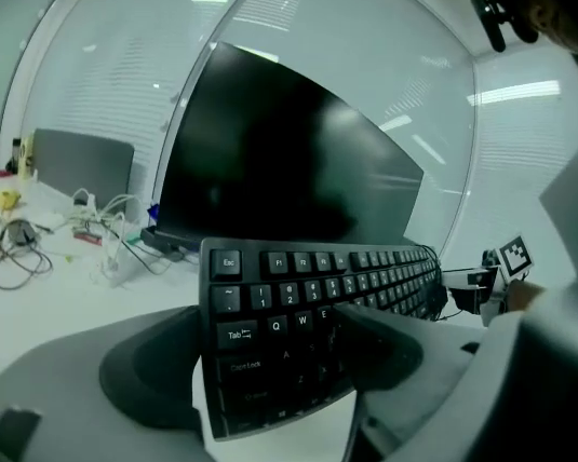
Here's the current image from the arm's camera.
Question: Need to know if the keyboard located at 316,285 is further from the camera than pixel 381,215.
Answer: No

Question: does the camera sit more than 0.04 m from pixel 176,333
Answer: Yes

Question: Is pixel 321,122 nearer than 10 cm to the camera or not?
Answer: No

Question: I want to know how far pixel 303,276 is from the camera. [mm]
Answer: Approximately 107 mm.

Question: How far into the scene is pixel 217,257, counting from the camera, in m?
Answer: About 0.090 m.

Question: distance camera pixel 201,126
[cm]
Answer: 20.3 cm.

